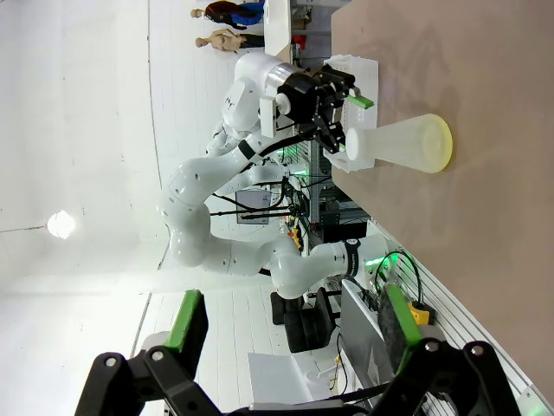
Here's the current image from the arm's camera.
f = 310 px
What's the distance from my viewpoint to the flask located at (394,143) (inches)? Around 19.2in.
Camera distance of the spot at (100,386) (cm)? Around 7.4cm.
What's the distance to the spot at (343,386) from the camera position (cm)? Around 135.3cm.
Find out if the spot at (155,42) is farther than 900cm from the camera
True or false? False.
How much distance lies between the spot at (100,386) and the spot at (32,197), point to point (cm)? Around 604.9cm.
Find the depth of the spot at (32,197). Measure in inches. Around 170.4in.
